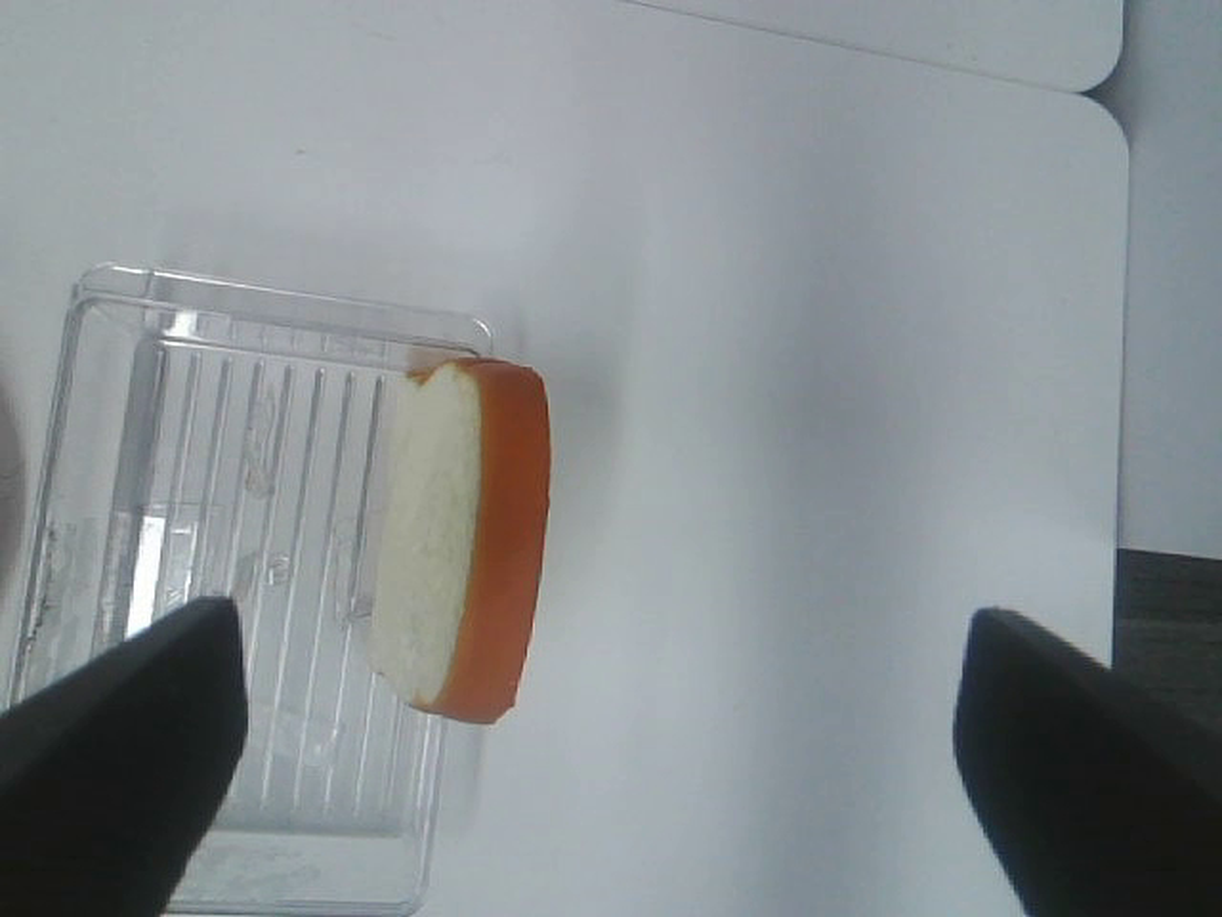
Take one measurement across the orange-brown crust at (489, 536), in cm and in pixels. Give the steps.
Real size ≈ 9.3 cm
Endpoints: (468, 721), (510, 363)
Size in pixels = sqrt((510 - 468)^2 + (721 - 363)^2) = 360 px
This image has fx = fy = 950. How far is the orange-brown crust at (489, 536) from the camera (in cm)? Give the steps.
Depth = focal length * real size / size in pixels = 950 * 9.3 / 360 = 24.5 cm
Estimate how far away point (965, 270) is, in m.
0.414
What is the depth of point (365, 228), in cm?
36.4
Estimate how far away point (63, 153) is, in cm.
34.5
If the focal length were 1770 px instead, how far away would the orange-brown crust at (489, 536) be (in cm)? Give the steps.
Depth = focal length * real size / size in pixels = 1770 * 9.3 / 360 = 45.7 cm
